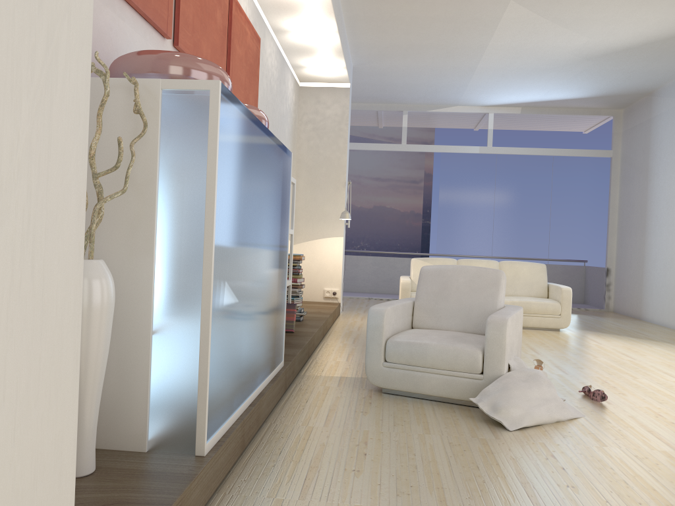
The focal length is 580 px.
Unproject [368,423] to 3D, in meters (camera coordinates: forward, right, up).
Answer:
(3.20, 0.17, -0.94)

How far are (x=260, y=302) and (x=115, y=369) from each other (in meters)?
0.95

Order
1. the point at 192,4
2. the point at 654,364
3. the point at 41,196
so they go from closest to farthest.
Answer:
1. the point at 41,196
2. the point at 192,4
3. the point at 654,364

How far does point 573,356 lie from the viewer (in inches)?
221

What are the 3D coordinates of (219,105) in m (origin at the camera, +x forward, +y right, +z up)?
(2.15, -0.44, 0.55)

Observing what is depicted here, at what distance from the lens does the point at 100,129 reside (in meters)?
2.05

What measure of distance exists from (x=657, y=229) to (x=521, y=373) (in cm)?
650

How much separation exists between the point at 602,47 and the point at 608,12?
113 centimetres

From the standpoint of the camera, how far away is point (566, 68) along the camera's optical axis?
8.16 metres

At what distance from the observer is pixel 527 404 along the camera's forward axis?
3.33 meters

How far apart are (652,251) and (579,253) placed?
1.59 metres

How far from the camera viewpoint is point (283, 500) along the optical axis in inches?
86.7

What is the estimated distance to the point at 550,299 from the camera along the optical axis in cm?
767

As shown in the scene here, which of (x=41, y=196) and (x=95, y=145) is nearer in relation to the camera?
(x=41, y=196)

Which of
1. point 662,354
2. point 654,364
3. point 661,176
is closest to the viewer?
point 654,364

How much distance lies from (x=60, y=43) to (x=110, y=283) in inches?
41.3

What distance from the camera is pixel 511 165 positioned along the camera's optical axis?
34.6 feet

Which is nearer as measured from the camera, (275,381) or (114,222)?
(114,222)

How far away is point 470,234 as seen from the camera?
34.8 feet

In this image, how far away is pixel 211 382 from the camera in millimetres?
2224

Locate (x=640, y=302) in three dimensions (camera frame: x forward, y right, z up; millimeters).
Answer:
(9270, 4803, -779)

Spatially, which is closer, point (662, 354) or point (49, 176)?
point (49, 176)

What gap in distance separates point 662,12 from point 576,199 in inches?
181
